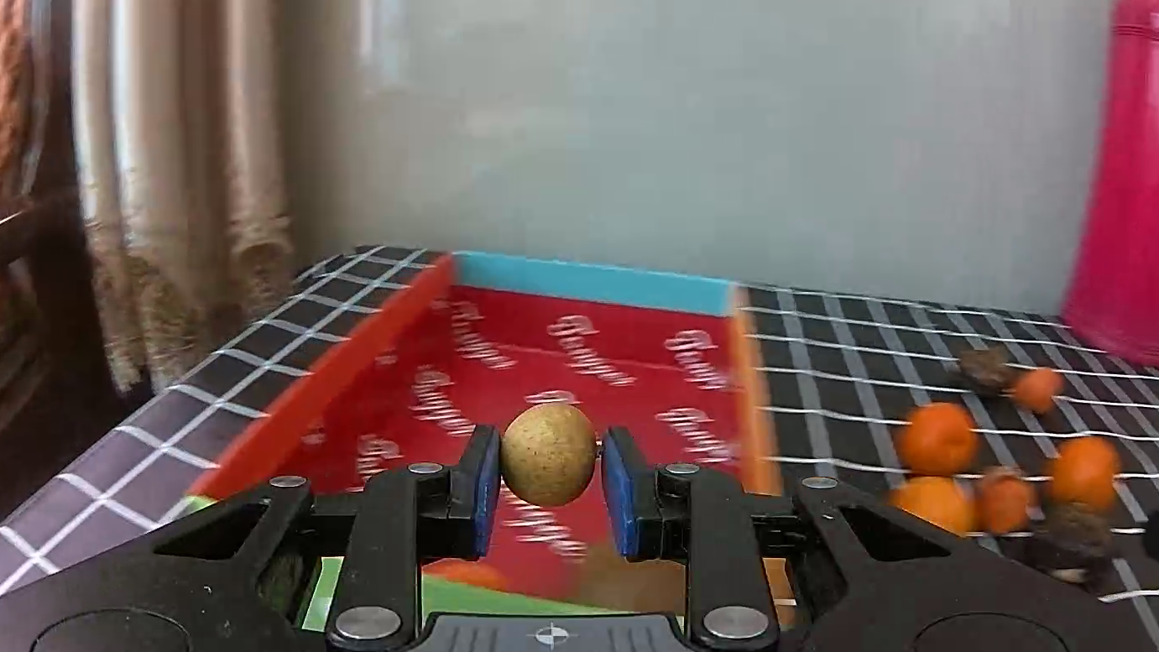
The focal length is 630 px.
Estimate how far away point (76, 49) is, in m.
0.418
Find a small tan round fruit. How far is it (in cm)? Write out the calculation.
Location: (550, 440)
Edge pixels: (548, 404), (548, 506)
Size in the image = 506 - 404 = 102 px
Physical size ≈ 2.2 cm
Depth = focal length × physical size / size in the image = 630 × 2.2 / 102 = 13.6 cm
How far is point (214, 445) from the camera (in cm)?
27.1
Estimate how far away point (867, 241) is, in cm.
51.4
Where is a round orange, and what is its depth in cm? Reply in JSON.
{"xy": [937, 440], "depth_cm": 25.2}
